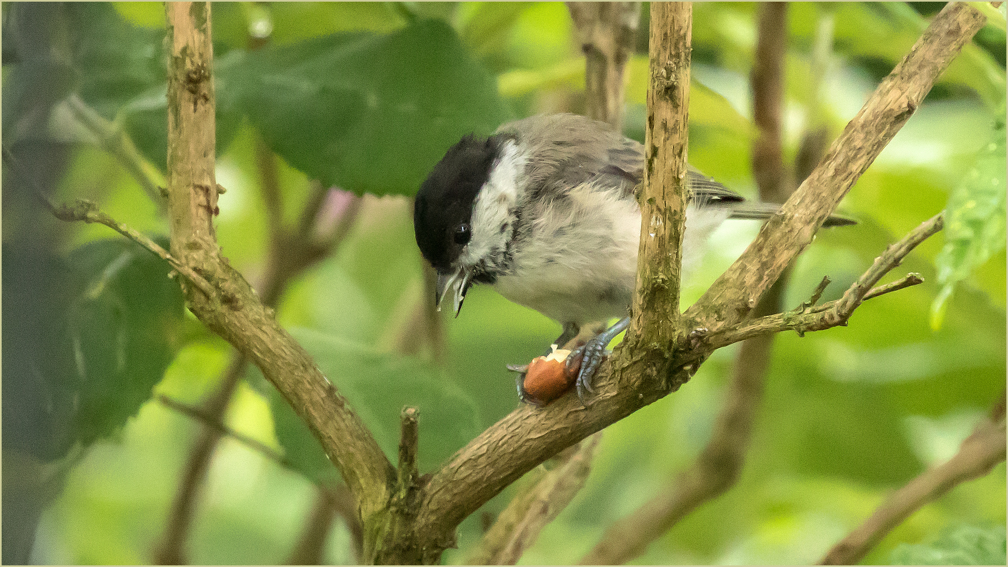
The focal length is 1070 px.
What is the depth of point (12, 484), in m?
0.241
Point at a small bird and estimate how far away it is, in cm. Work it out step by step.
Position in the image: (555, 223)
Edges: (413, 217), (852, 223)
Span in pixels = sqrt((852 - 413)^2 + (223 - 217)^2) = 439 px
Actual span ≈ 11.9 cm
Distance from the camera = focal length * actual span / span in pixels = 1070 * 11.9 / 439 = 29.0 cm
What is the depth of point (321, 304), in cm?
37.6
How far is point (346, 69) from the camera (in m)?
0.278
